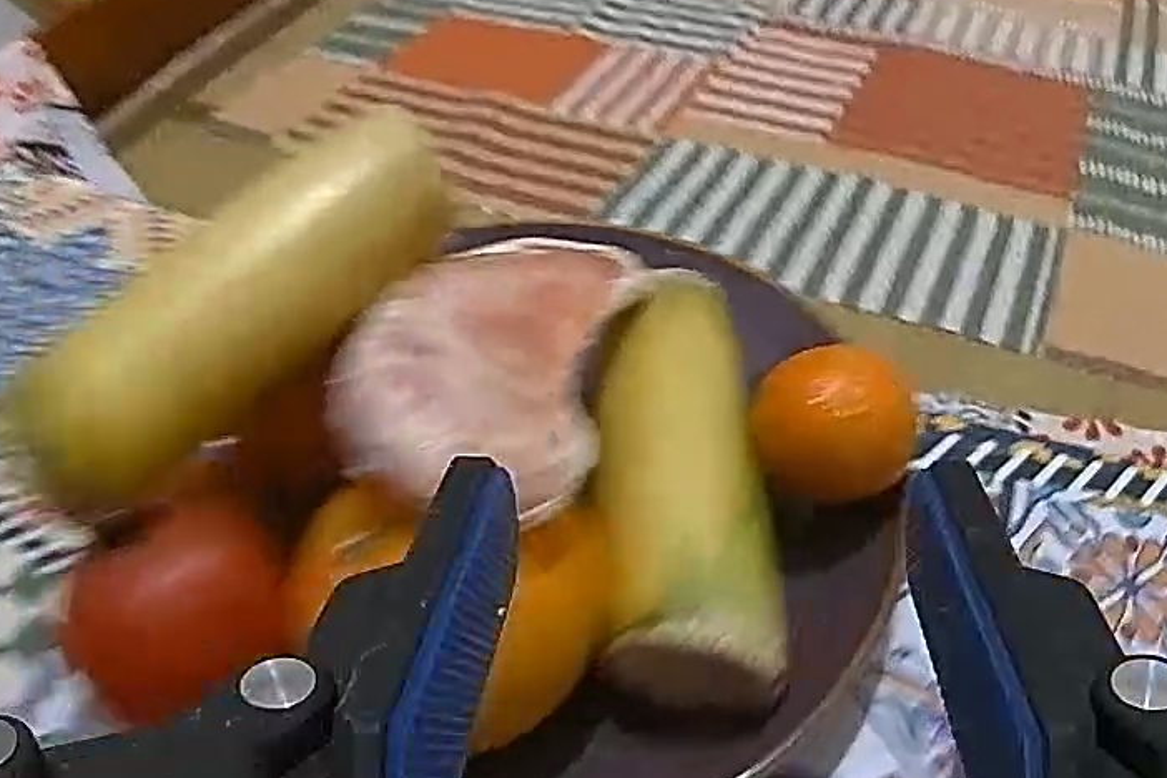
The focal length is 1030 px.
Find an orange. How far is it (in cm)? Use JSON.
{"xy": [830, 416], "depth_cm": 21.2}
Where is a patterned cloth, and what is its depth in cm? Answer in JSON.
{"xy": [1014, 123], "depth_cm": 75.0}
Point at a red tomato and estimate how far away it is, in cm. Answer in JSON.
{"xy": [173, 610], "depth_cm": 15.6}
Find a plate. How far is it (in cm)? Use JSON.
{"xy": [609, 768], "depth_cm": 17.8}
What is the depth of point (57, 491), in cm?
15.1
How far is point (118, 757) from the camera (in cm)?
6.8
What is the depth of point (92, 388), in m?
0.160
